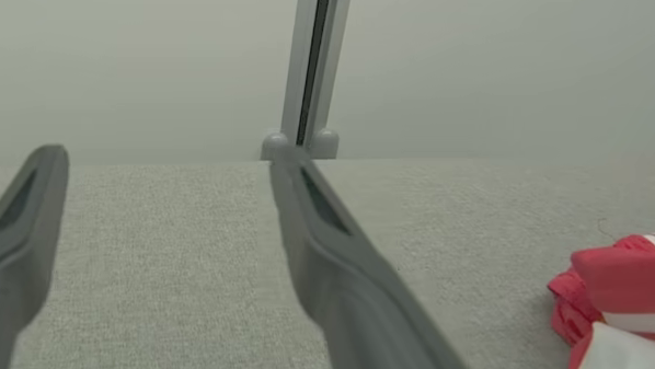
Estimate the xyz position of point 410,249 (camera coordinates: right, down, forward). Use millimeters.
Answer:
(50, 41, 379)

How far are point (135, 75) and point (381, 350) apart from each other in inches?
27.17

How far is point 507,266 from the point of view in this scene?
380 millimetres

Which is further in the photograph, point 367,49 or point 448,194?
point 367,49

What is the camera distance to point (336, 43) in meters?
0.790

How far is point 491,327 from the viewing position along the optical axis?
326 mm

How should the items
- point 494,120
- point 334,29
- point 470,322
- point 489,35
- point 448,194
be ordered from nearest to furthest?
point 470,322, point 448,194, point 334,29, point 489,35, point 494,120

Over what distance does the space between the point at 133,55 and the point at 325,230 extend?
2.176 feet

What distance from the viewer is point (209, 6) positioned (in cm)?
67.7

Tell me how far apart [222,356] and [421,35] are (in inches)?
26.15

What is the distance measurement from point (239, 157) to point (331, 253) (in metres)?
0.745

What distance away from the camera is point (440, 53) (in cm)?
85.5

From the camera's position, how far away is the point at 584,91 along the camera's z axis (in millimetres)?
984

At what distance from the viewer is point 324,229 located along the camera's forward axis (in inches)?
3.35

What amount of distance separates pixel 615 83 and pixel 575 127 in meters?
0.091

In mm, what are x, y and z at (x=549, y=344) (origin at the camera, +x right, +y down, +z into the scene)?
(111, 82, 324)

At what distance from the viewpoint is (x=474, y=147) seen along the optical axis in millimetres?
963

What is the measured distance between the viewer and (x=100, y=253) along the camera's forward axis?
31.8 cm

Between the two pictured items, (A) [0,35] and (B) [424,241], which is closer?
(B) [424,241]

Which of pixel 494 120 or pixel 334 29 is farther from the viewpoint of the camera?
pixel 494 120

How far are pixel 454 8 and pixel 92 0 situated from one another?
1.697 ft

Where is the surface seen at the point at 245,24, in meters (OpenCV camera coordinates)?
(-0.107, -0.218, 0.709)

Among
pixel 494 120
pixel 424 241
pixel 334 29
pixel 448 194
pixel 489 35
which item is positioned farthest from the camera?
pixel 494 120
